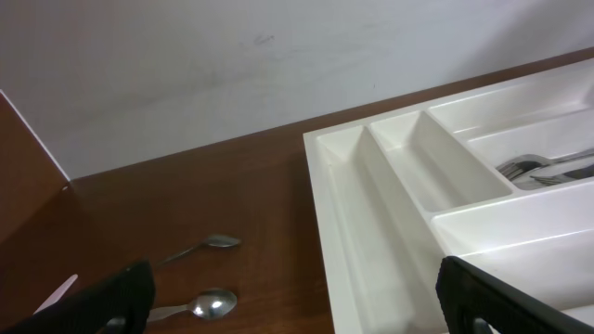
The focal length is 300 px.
- the white container at (418, 202) left-right offset from the jaws: 11 cm right
- the spoon at (213, 304) left-right offset from the jaws: 8 cm left
- the spoon at (213, 304) offset from fingertips along pointing direction: 12 cm
- Vertical TCP aim correction toward the spoon at (213, 304) (wrist cam): down
